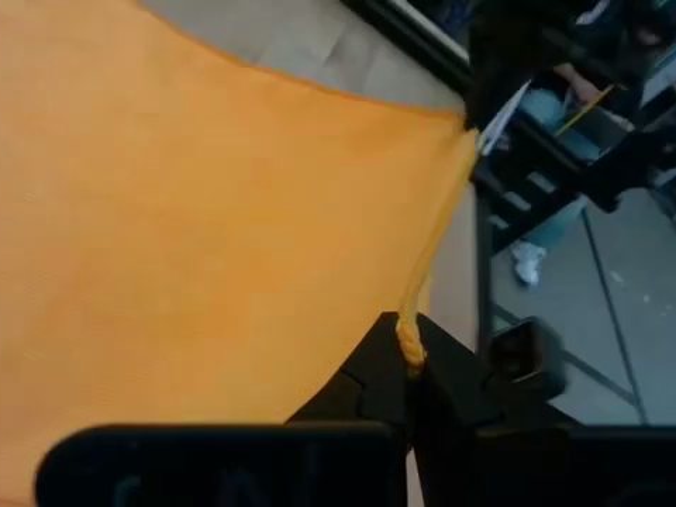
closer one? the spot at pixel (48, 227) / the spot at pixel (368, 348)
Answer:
spot at pixel (368, 348)
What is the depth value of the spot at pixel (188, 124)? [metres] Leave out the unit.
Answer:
0.296
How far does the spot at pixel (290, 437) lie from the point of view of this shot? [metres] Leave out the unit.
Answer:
0.035
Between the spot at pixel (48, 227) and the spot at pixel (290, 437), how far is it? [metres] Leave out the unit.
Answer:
0.220
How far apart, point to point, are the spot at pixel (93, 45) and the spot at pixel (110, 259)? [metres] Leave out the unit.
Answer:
0.155
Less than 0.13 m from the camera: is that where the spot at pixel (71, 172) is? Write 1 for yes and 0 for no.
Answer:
0
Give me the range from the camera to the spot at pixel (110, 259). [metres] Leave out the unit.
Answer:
0.220
